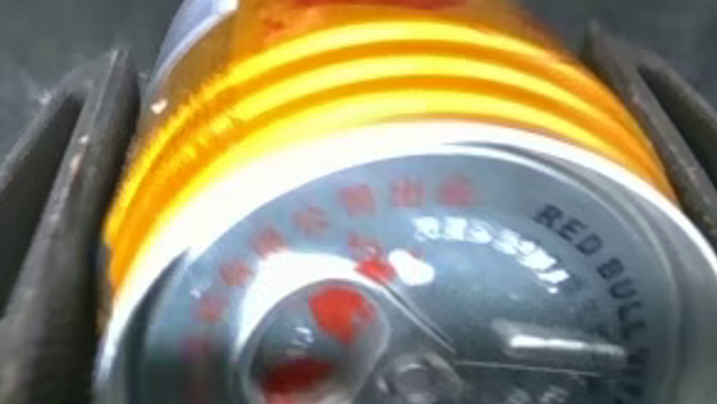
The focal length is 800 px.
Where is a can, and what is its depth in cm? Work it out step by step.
Position in the image: (420, 341)
Endpoints: (108, 220), (677, 206)
Size in pixels = √((677 - 108)² + (220 - 206)²) = 569 px
Actual size ≈ 5.3 cm
Distance from the camera = focal length × actual size / size in pixels = 800 × 5.3 / 569 = 7.5 cm
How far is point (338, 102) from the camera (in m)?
0.070
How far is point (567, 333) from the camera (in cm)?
7.5
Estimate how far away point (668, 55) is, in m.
0.180
